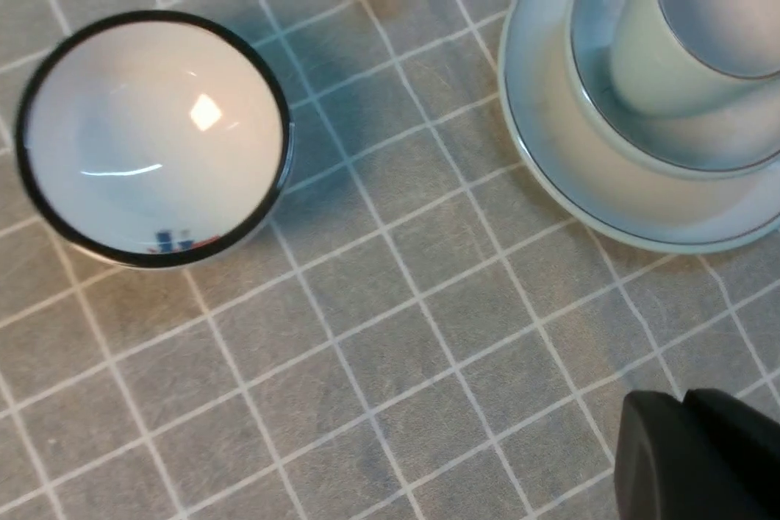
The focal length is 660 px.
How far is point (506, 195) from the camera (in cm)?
34.6
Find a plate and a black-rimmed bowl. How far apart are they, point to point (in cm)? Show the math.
Plate: pixel (568, 192), depth ≈ 33.4 cm
Black-rimmed bowl: pixel (154, 132), depth ≈ 30.7 cm
Offset in the image plane ≈ 19.8 cm
Depth offset = 33.4 - 30.7 = 2.7 cm
Straight-line distance = √(offset in the image plane² + depth offset²) = √(19.8² + 2.7²) = 20.0 cm
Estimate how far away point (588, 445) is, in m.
0.330
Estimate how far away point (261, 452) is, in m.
0.312
